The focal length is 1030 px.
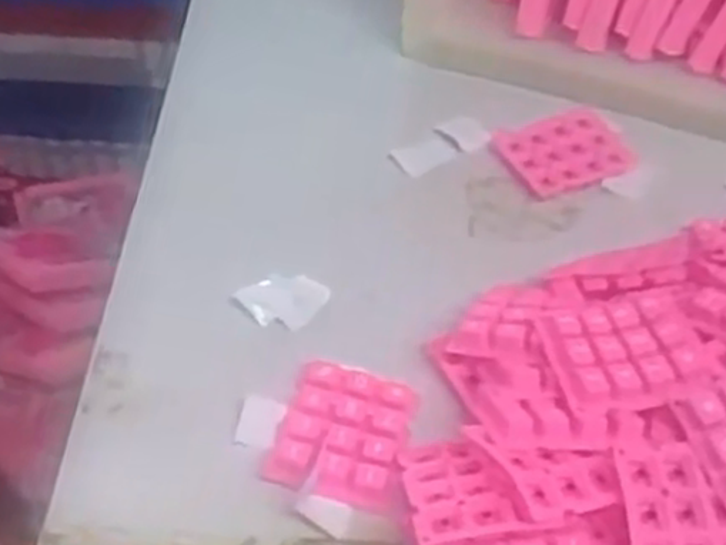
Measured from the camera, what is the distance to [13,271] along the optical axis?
1003 mm

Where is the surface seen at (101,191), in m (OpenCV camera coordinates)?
(-0.305, -0.094, 1.195)

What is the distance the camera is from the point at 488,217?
19.93 inches

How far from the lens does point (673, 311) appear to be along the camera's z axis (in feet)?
1.316

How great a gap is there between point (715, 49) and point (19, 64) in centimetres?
85.6

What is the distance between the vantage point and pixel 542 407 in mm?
385

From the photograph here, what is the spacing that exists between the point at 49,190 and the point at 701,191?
858 mm

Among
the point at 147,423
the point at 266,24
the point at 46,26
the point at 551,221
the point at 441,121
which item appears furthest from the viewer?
the point at 46,26

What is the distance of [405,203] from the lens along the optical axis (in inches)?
20.26

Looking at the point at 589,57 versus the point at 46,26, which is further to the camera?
the point at 46,26

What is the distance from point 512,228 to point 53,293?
2.036 ft

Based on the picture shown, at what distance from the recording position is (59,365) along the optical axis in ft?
3.234

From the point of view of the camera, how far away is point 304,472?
0.391 m

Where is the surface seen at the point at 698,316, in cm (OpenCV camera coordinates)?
(12.9, 1.7, 39.7)

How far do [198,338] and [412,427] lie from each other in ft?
0.331

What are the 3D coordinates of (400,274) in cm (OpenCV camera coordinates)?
(1.7, 0.1, 47.7)

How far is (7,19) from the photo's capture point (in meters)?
1.100

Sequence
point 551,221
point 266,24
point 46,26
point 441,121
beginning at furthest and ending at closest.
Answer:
point 46,26 > point 266,24 > point 441,121 > point 551,221

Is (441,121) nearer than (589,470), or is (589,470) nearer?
(589,470)

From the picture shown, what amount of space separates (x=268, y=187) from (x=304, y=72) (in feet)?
0.392

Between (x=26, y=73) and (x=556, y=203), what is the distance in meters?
0.845

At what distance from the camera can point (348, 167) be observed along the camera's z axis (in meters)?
0.537

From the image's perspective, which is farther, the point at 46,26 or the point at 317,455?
the point at 46,26
